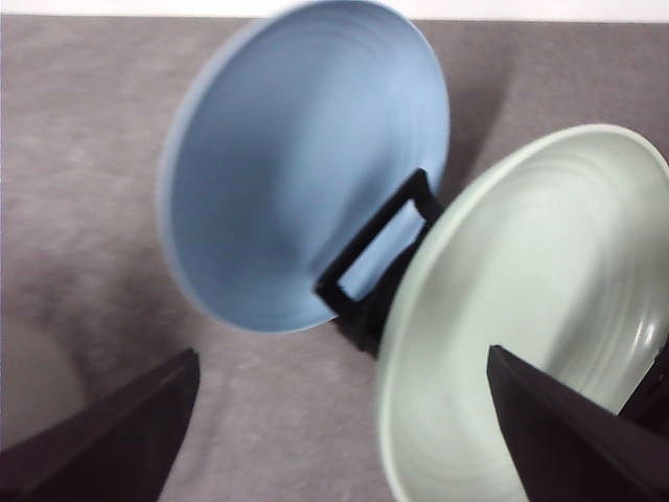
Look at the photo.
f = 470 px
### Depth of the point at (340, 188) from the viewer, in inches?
The point at (340, 188) sits about 12.3 in away.

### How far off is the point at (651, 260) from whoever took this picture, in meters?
Depth: 0.250 m.

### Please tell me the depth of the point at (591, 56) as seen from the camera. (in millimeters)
Around 401 mm.

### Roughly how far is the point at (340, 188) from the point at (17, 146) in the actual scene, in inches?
About 17.3 in, straight-line.

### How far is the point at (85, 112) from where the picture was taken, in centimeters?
53.5 cm.

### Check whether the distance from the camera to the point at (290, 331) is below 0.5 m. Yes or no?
yes

